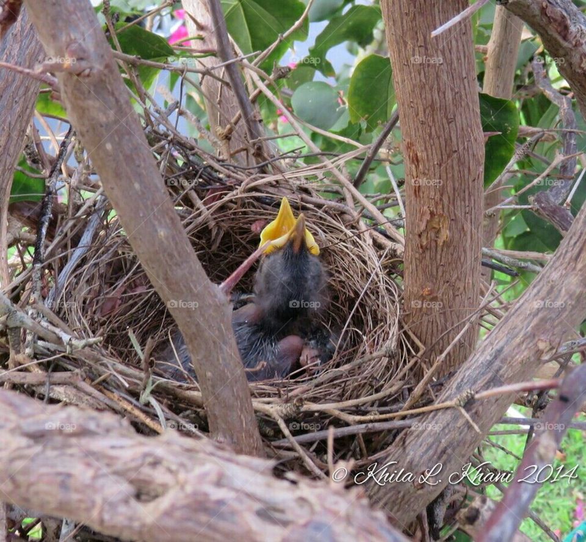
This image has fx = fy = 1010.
From this vantage point, how far off is the baby bird at (271, 304)?
a. 38.9cm b. 12.5cm c. 22.0cm d. 7.1cm
a
